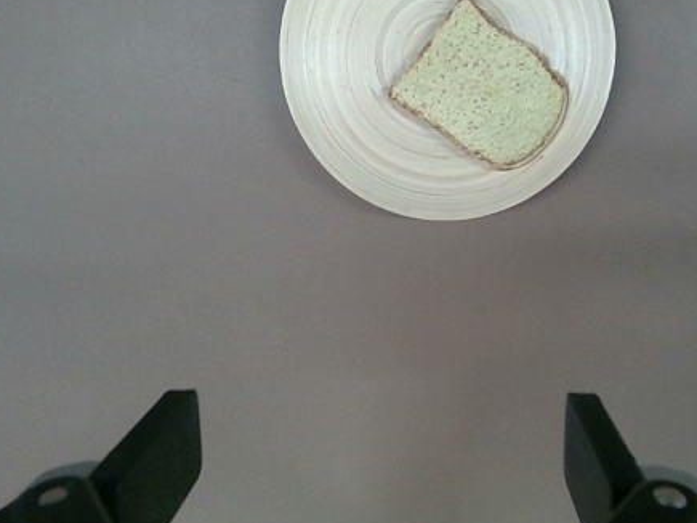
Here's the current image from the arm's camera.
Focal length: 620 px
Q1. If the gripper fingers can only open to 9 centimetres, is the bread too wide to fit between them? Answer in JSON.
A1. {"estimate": true}

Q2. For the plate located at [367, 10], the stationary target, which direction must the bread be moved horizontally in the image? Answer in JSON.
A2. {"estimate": "left"}

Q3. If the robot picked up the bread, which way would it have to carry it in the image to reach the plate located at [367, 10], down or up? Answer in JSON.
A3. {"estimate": "up"}

